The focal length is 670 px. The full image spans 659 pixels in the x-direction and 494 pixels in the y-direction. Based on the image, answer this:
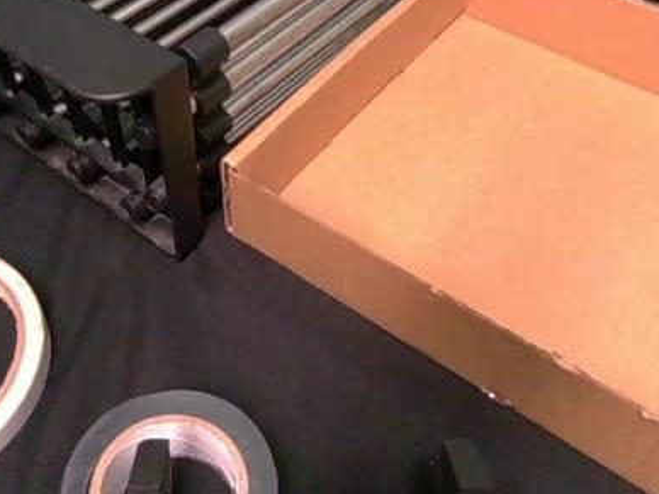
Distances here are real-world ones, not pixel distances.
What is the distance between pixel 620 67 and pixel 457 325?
196 mm

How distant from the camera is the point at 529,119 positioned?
31.9cm

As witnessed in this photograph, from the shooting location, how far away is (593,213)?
0.285m

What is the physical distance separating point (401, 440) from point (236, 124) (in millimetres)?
125

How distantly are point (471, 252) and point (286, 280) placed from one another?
74 millimetres

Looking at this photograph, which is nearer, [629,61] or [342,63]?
[342,63]

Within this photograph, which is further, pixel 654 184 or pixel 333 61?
pixel 654 184

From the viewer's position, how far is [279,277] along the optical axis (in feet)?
0.835

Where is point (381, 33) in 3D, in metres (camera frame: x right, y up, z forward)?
(0.022, 0.091, 0.288)

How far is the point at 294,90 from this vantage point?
0.269 m

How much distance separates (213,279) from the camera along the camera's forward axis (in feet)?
0.826

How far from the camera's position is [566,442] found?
0.221 m

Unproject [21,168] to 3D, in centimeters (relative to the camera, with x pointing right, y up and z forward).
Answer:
(-13.3, 3.4, 28.0)

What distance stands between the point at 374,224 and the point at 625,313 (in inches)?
3.91

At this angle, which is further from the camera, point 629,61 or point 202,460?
point 629,61

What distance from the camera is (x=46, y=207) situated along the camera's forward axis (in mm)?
268

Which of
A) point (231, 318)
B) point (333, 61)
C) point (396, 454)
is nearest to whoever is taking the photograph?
point (396, 454)

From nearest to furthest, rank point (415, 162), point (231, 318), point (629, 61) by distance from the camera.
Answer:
point (231, 318) → point (415, 162) → point (629, 61)

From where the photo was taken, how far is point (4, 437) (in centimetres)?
20.3

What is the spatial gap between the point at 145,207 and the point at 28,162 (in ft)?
0.232

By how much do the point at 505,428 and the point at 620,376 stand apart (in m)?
0.048

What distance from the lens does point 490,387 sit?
0.745ft

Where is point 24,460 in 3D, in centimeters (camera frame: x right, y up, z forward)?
(-9.6, -6.8, 20.3)
